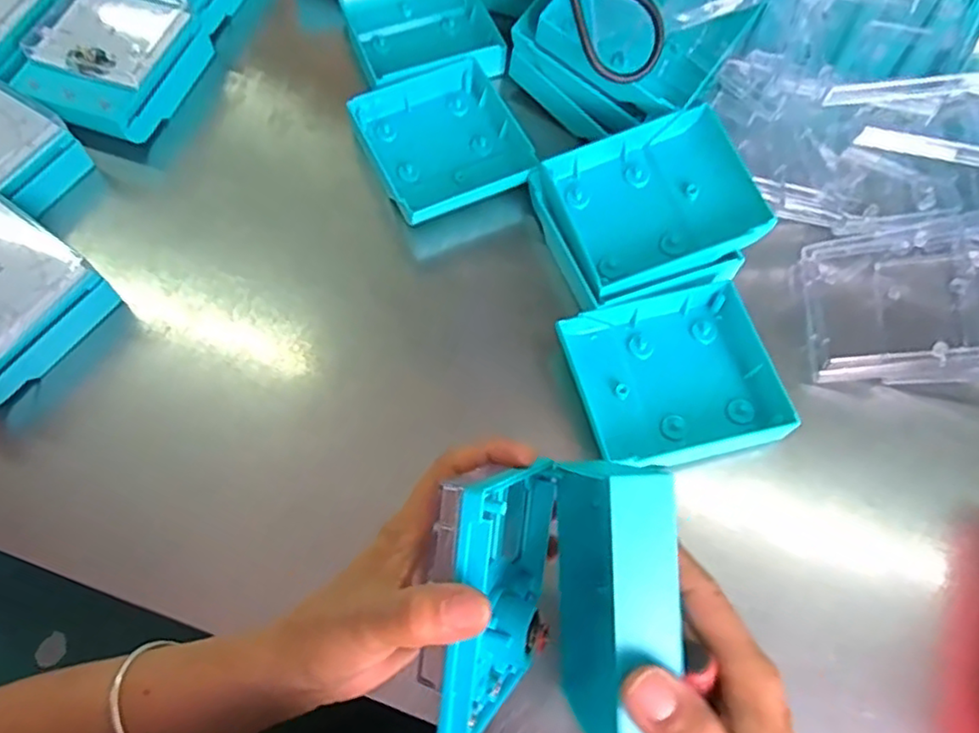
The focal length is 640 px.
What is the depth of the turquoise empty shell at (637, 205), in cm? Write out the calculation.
Edges: (543, 225), (737, 150)
Real span ≈ 13.5 cm
Span in pixels = √((737 - 543)² + (225 - 150)²) = 208 px
Depth = focal length · real span / span in pixels = 640 · 13.5 / 208 = 41.5 cm
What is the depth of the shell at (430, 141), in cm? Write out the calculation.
Edges: (373, 166), (512, 112)
Real span ≈ 10.7 cm
Span in pixels = √((512 - 373)² + (166 - 112)²) = 149 px
Depth = focal length · real span / span in pixels = 640 · 10.7 / 149 = 46.0 cm
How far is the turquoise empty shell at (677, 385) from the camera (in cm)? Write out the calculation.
Edges: (581, 403), (768, 353)
Real span ≈ 11.8 cm
Span in pixels = √((768 - 581)² + (403 - 353)²) = 194 px
Depth = focal length · real span / span in pixels = 640 · 11.8 / 194 = 38.9 cm
